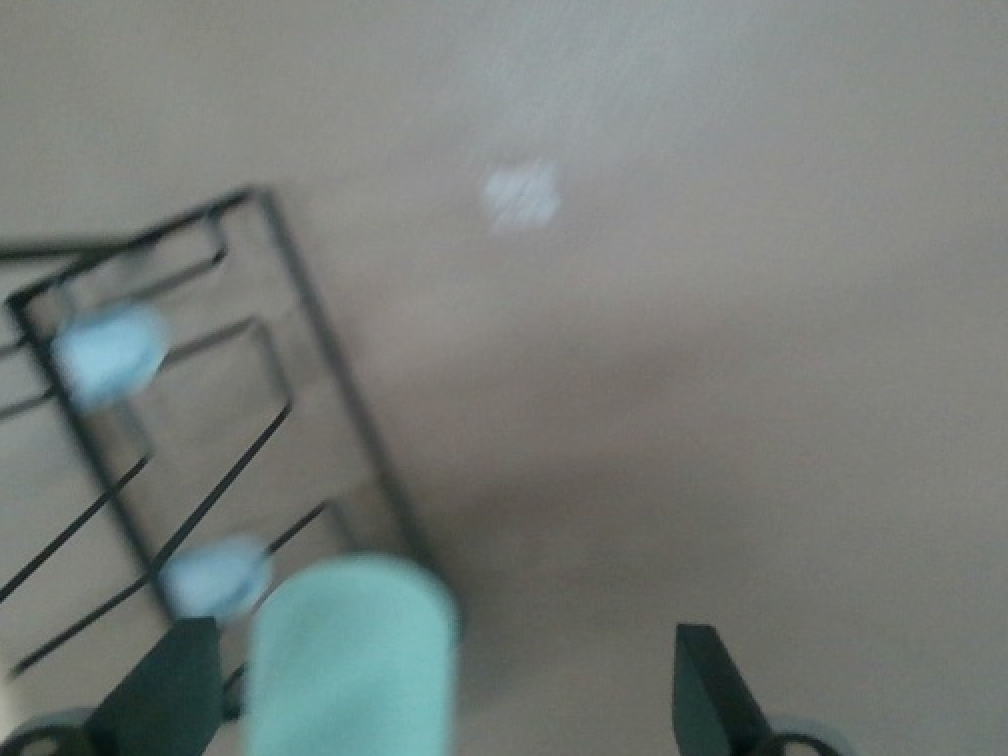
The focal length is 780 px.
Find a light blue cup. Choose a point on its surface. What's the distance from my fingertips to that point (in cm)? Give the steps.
Where the fingertips would meet: pixel (454, 640), depth ≈ 16.4 cm
Light blue cup: pixel (351, 671), depth ≈ 24.8 cm
Forward = object depth − fingertip depth = 24.8 − 16.4 = 8.4 cm
Right of the fingertips ≈ -3.9 cm
Down from the fingertips ≈ 4.1 cm
Distance = √(forward² + right² + down²) = √(8.4² + (-3.9)² + 4.1²) = 10.1 cm
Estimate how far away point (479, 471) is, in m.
0.353
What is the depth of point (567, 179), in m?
0.325
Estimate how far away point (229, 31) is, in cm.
32.4
